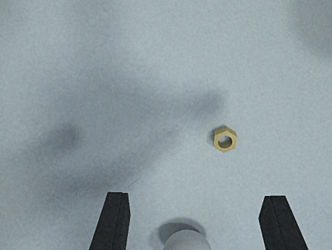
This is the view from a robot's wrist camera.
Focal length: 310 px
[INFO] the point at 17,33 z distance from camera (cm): 21.2
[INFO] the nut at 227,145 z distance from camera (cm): 23.2
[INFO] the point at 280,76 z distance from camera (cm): 21.1
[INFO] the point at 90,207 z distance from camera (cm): 27.5
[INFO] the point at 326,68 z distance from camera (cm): 20.7
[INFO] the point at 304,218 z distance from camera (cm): 26.3
